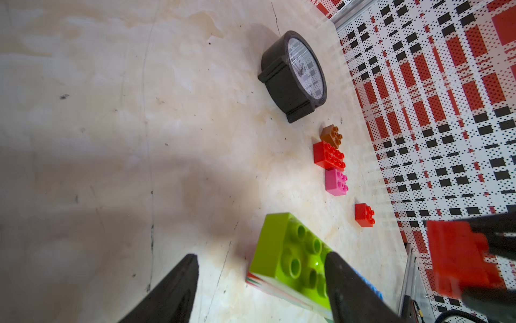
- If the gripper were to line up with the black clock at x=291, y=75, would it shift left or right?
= right
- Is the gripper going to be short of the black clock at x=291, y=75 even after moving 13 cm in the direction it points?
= yep
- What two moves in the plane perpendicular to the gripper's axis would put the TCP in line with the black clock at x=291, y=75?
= 3.8 cm to the right and 7.3 cm up
